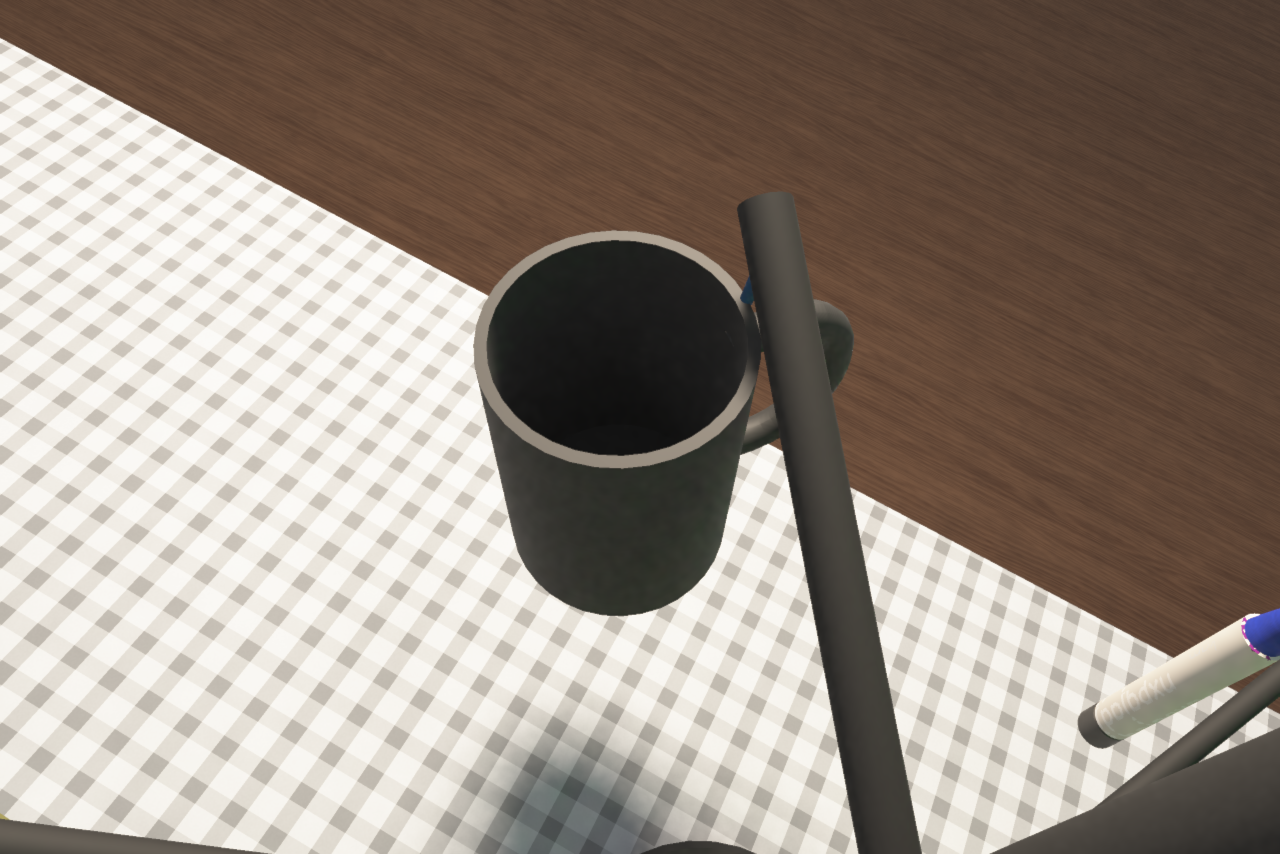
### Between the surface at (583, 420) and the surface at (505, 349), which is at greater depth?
The surface at (583, 420) is further away.

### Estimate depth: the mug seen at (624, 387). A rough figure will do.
Around 303 millimeters.

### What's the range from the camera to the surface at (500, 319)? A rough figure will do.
That's 240 millimeters.

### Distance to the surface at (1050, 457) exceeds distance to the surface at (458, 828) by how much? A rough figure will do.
The surface at (1050, 457) is farther by 1292 millimeters.

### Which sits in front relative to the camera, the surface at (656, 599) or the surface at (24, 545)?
The surface at (656, 599) sits closer.

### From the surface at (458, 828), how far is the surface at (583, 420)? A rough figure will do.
approx 159 millimeters

